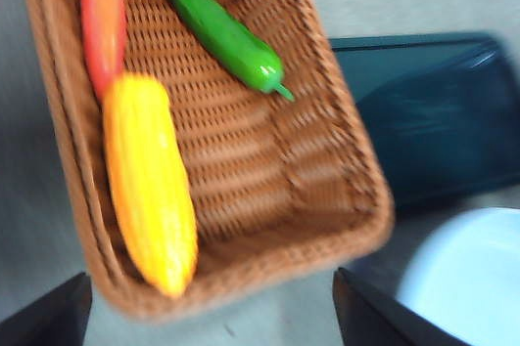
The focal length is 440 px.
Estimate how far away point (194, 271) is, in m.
0.261
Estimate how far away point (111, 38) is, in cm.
29.5
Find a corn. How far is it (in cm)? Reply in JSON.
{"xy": [148, 180], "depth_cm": 24.7}
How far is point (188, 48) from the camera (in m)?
0.348
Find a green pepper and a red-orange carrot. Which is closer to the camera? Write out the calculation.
Green pepper: pixel (217, 24), depth ~ 33.4 cm
Red-orange carrot: pixel (102, 9), depth ~ 29.3 cm
Depths: 29.3 < 33.4
Answer: red-orange carrot
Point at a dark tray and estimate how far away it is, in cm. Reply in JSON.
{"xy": [427, 110], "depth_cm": 41.6}
